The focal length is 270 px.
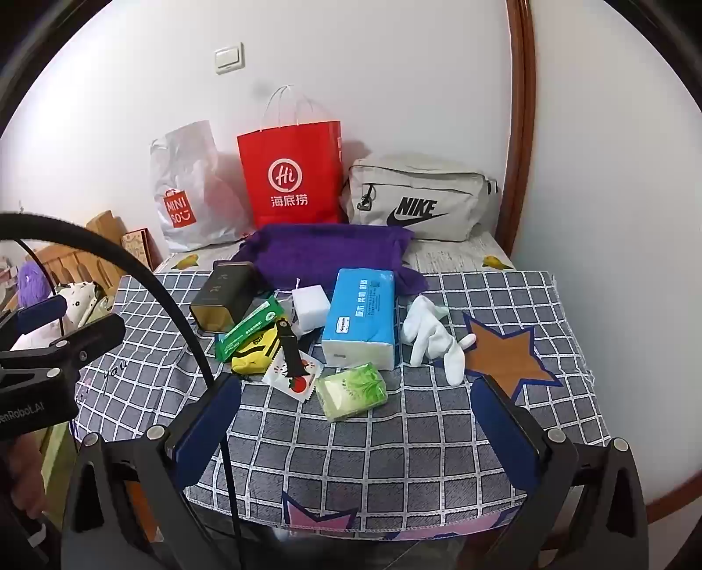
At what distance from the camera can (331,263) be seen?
545mm

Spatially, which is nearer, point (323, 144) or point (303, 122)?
point (323, 144)

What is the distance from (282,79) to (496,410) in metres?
0.80

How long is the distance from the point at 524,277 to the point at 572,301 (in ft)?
0.59

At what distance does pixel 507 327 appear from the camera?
1.290 ft

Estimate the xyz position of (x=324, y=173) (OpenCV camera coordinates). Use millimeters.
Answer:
(-74, -284, 566)

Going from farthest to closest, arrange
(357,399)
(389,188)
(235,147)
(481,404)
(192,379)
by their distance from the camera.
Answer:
(235,147), (389,188), (192,379), (357,399), (481,404)

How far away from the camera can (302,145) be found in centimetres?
52.6

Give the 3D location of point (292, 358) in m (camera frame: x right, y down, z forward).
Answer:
(-0.083, 0.077, 0.337)

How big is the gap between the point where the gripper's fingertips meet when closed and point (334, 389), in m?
0.19

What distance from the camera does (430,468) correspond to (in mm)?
239

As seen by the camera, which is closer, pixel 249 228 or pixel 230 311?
pixel 230 311

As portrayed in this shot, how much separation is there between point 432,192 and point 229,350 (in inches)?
20.83

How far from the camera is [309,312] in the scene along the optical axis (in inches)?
15.22

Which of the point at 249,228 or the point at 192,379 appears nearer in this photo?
the point at 192,379

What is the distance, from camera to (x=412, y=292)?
46.3 cm

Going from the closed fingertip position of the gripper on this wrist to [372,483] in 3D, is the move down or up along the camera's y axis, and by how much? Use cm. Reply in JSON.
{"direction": "down", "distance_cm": 15.4}

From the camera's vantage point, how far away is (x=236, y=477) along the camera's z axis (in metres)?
0.23

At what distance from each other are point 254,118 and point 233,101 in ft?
0.29

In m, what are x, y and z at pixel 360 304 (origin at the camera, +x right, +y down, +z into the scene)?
(0.006, 0.009, 0.362)

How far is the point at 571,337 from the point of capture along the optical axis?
35.9cm

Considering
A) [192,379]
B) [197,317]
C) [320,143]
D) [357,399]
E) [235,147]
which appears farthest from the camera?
[235,147]

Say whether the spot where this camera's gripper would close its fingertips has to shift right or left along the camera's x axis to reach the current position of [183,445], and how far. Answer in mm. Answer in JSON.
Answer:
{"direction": "left", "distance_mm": 51}

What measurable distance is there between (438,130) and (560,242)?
43.3 centimetres

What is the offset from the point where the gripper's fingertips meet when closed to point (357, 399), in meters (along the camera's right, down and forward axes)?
(0.000, 0.079, 0.166)

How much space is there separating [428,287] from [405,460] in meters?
0.31

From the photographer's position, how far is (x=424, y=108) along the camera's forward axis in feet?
1.88
